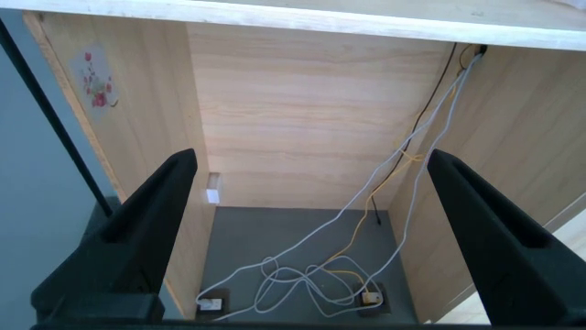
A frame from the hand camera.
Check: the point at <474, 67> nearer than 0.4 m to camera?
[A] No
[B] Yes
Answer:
[A] No
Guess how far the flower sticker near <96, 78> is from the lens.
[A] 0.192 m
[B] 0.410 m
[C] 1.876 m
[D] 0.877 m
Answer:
[B] 0.410 m
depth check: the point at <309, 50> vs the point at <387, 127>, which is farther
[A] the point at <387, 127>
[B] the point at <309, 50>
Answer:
[A] the point at <387, 127>
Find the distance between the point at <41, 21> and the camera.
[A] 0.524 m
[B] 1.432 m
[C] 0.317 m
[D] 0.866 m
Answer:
[C] 0.317 m
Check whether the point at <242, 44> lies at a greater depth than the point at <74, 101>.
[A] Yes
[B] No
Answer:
[A] Yes
